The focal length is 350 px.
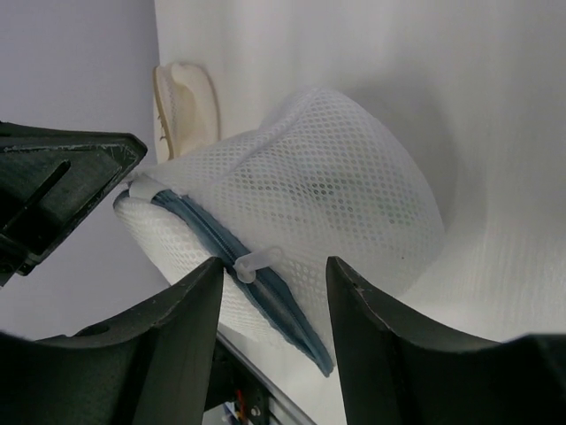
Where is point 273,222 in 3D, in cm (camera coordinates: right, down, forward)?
(-0.4, 0.3, 16.7)

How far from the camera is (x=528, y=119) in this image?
17.3cm

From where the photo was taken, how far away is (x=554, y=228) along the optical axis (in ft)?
0.562

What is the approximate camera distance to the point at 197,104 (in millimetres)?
477

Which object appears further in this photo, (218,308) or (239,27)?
(239,27)

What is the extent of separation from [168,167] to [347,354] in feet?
0.435

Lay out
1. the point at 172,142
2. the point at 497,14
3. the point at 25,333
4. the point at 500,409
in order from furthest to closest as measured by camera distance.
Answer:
the point at 25,333 → the point at 172,142 → the point at 497,14 → the point at 500,409

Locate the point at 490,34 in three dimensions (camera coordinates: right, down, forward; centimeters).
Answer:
(11.0, -9.6, 18.1)

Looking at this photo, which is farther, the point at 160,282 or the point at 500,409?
the point at 160,282

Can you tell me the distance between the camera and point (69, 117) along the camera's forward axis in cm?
61.7

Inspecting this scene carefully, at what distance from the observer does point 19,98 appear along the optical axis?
1.881ft

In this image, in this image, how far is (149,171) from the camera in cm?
18.5

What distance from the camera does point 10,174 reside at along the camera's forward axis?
0.560ft

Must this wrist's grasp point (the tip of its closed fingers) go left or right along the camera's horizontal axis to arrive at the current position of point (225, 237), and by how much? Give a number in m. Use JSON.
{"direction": "left", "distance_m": 0.022}

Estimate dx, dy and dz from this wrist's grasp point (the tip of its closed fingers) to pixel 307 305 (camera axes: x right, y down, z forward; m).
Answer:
(0.015, 0.023, 0.018)

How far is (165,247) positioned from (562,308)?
0.203 m

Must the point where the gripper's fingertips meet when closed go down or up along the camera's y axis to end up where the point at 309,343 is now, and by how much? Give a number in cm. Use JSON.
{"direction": "down", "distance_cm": 4.3}

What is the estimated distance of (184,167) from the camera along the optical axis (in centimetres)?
18.1

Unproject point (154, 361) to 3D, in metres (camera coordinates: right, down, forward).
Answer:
(-0.025, 0.028, 0.066)

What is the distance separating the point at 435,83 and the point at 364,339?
183 mm

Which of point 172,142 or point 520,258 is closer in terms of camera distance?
point 520,258

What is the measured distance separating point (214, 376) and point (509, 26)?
516 mm

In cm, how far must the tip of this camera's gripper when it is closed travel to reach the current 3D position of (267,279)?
1.4

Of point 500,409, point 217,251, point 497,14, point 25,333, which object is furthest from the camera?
point 25,333

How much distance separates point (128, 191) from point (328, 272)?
11.6cm

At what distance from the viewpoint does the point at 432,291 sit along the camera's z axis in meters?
0.233

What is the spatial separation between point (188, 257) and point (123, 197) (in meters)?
0.054
